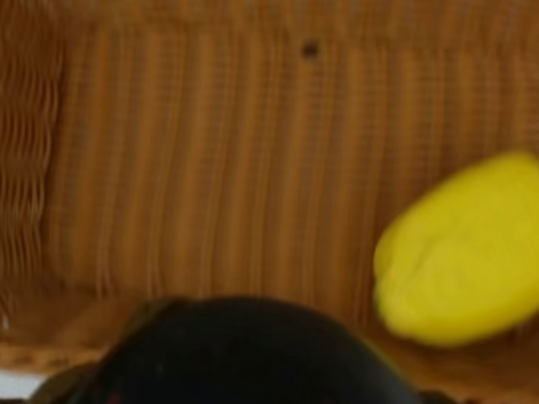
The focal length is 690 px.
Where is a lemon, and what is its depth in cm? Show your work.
Pixel: (469, 262)
Endpoints: (437, 188), (515, 324)
Size in the image = √((515 - 437)² + (324 - 188)²) = 157 px
Real size ≈ 5.9 cm
Depth = focal length × real size / size in the image = 690 × 5.9 / 157 = 25.9 cm
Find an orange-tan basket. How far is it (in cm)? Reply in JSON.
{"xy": [151, 136], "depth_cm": 33.2}
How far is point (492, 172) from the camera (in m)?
0.263
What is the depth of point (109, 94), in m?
0.336
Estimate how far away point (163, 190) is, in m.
0.328
